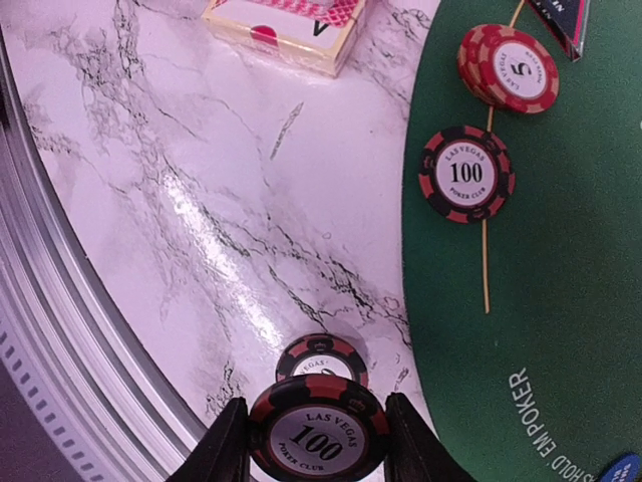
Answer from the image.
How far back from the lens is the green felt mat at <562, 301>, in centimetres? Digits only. 13.8
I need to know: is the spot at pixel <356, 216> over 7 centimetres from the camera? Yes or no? yes
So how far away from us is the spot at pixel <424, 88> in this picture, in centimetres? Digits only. 13.7
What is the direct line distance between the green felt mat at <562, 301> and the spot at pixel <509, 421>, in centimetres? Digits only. 6.7
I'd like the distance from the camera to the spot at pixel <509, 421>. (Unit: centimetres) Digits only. 14.3
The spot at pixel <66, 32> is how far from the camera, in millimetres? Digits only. 151
